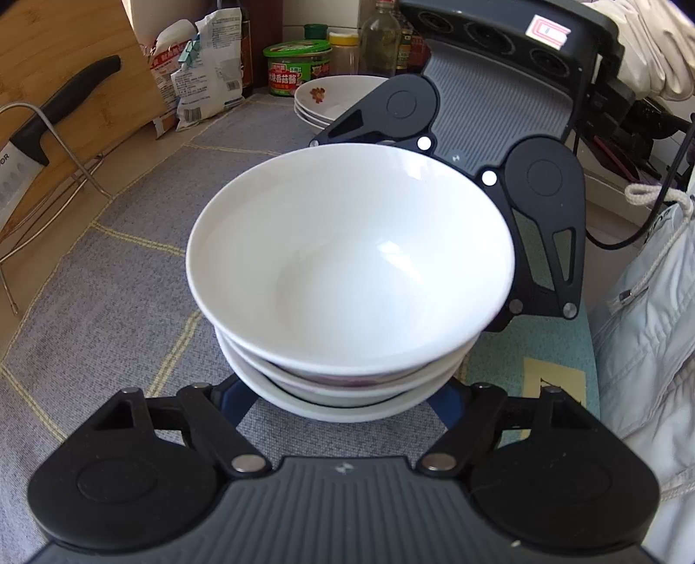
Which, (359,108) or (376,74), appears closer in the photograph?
(359,108)

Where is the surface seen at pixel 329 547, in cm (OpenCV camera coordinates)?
(-0.2, 4.0, 3.9)

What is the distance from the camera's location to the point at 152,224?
0.760 ft

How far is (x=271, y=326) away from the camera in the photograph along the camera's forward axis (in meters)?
0.12

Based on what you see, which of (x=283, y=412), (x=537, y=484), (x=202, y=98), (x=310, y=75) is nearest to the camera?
(x=537, y=484)

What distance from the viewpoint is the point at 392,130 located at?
159mm

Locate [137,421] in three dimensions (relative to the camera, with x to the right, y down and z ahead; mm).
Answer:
(-55, 35, 69)

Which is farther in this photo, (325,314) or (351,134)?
(351,134)

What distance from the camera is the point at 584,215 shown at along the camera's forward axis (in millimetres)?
114

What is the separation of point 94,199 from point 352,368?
34.1 cm

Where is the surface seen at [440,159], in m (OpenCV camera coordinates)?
(0.048, -0.066, 0.149)

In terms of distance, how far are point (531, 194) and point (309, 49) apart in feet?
1.31

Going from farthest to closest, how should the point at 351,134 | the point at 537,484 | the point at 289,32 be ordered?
1. the point at 289,32
2. the point at 351,134
3. the point at 537,484

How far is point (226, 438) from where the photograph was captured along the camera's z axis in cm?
6.8

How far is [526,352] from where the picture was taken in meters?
0.18

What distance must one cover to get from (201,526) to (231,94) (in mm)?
462

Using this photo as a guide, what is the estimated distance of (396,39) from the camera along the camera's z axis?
418 millimetres

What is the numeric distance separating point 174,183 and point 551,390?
32.3 cm

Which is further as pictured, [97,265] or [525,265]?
[97,265]

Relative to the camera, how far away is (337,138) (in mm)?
178

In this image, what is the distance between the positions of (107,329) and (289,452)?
0.459 ft

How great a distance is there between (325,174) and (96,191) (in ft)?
0.97

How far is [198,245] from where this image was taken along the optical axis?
0.333ft
